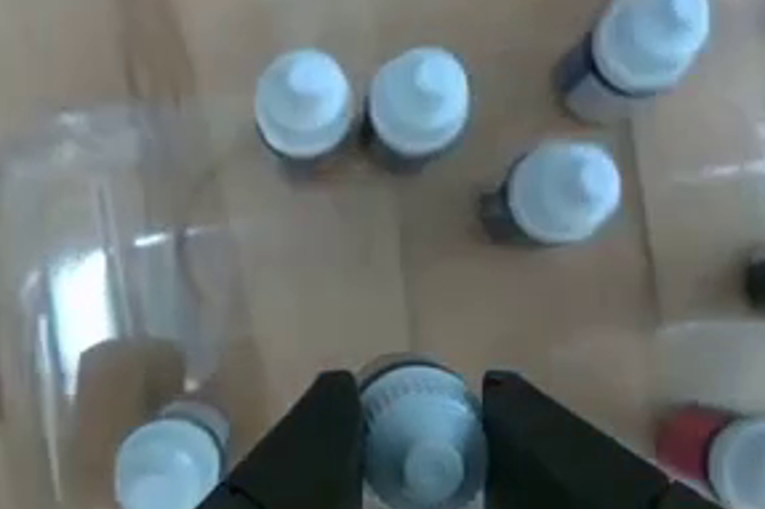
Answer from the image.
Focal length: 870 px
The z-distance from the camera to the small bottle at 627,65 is 15.8 cm.
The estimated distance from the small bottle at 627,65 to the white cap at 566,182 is 2.6 cm.
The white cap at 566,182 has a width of 2.0 cm.
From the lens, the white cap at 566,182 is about 15.2 cm away.
